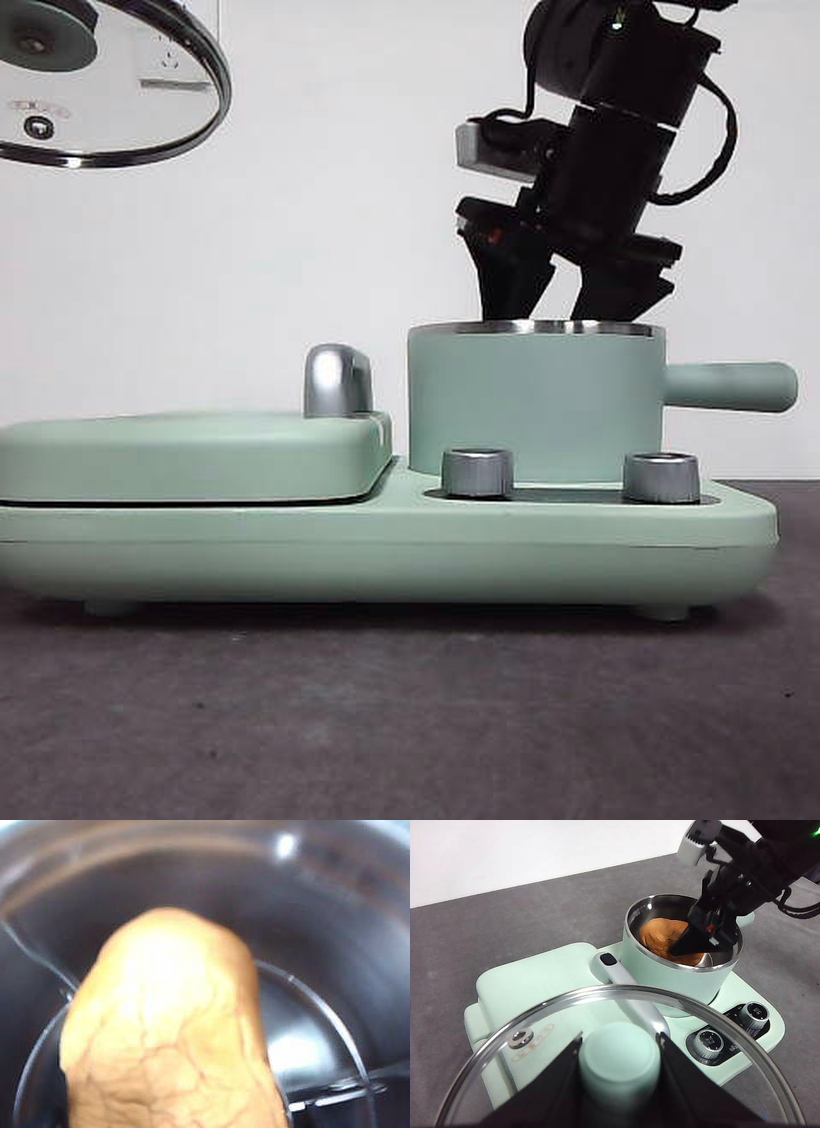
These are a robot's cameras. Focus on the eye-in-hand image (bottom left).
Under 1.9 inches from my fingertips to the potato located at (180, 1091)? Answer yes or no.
yes
